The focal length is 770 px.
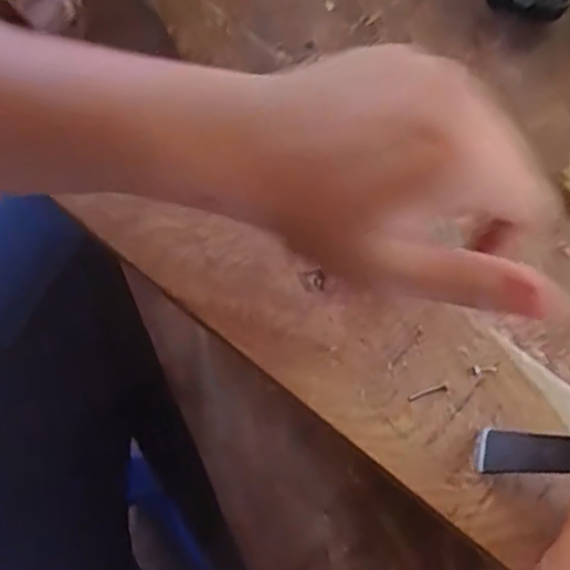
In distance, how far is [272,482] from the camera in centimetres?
45.2

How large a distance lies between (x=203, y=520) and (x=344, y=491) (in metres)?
0.503

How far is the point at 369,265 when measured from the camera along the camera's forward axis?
0.280 m

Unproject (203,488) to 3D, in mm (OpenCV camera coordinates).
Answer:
(-84, 218, 862)

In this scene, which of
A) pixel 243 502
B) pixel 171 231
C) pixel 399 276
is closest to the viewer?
pixel 399 276

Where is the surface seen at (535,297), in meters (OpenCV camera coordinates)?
(0.089, 0.005, 0.265)

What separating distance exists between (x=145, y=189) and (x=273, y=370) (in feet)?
0.331

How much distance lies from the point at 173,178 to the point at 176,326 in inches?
8.65

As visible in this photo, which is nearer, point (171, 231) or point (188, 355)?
point (171, 231)

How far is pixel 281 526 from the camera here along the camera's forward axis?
17.82 inches

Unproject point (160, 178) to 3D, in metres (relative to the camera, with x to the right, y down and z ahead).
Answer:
(-0.046, -0.041, 0.297)

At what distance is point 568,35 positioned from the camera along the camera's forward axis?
42.1 centimetres

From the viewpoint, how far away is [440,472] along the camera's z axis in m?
0.330

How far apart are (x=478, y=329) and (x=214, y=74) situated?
16.4 centimetres

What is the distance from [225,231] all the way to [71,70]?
0.102 m

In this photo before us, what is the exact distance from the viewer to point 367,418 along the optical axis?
33.9cm

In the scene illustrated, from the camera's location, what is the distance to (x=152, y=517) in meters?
0.876

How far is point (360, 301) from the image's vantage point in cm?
35.5

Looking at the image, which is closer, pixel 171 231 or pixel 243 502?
pixel 171 231

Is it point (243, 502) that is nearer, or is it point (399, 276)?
point (399, 276)

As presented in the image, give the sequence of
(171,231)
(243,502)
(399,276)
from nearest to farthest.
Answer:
(399,276)
(171,231)
(243,502)

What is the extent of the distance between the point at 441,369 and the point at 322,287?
2.62 inches

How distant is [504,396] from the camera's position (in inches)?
13.37
